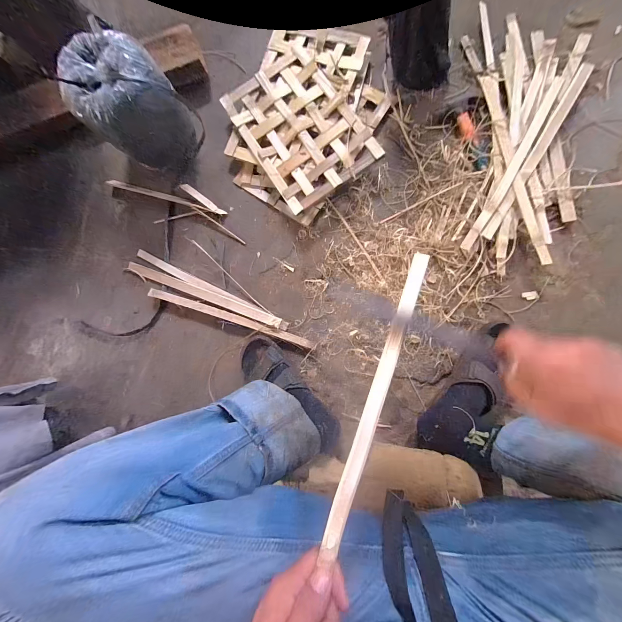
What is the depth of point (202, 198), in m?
0.63
